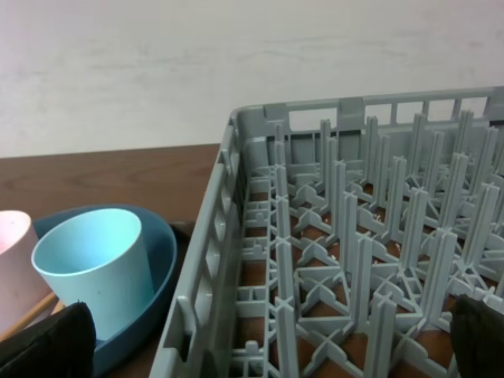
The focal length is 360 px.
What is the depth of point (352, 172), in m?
0.452
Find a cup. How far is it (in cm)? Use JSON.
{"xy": [113, 273], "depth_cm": 25.1}
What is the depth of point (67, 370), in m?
0.084
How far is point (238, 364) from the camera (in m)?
0.250
